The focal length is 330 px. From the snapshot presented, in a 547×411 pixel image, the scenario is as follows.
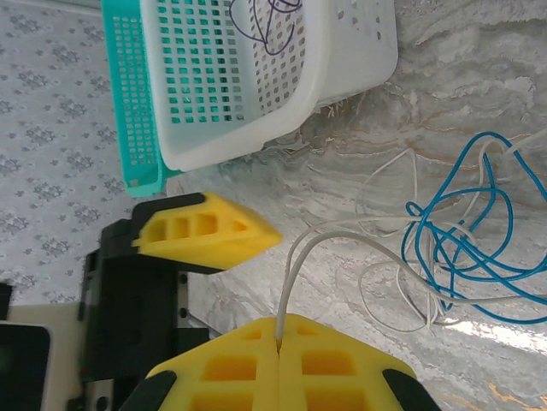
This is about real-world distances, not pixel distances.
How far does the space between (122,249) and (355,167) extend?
0.600 feet

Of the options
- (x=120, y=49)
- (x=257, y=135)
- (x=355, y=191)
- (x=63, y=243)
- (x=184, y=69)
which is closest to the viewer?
(x=257, y=135)

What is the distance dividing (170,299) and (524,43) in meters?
0.22

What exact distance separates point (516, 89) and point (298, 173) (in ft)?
0.63

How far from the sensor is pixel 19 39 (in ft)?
2.21

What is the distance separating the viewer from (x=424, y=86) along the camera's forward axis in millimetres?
210

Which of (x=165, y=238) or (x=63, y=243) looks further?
(x=63, y=243)

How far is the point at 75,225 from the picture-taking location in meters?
0.70

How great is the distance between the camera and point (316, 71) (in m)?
0.14

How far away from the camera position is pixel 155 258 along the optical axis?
0.524 ft

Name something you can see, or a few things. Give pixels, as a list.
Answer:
- thin whitish-cream cable [290,277]

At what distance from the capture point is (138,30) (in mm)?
570

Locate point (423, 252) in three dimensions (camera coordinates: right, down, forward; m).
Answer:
(0.101, 0.031, 0.225)

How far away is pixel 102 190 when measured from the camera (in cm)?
73.4

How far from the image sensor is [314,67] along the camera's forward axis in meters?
0.14

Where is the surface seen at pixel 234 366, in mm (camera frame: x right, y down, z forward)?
(-9, 35, 73)

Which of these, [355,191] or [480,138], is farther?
[355,191]

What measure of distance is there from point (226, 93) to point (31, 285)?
0.59m
